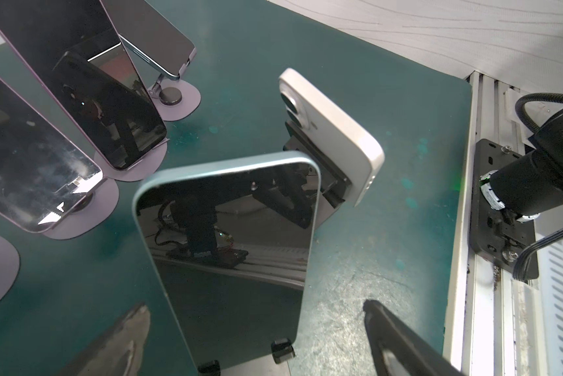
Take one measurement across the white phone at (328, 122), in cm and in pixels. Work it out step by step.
Physical size ≈ 7.1 cm
Opposite edges: (295, 70), (370, 185)
Size in the image = sqrt((370 - 295)^2 + (185 - 70)^2) = 137 px
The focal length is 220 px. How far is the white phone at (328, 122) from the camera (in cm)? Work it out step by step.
Distance from the camera = focal length * physical size / size in the image = 220 * 7.1 / 137 = 11.4 cm
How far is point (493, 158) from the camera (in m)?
0.331
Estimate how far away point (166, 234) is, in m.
0.083
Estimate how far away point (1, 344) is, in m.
0.185
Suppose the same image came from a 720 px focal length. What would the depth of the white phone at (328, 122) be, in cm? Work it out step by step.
Distance from the camera = focal length * physical size / size in the image = 720 * 7.1 / 137 = 37.3 cm
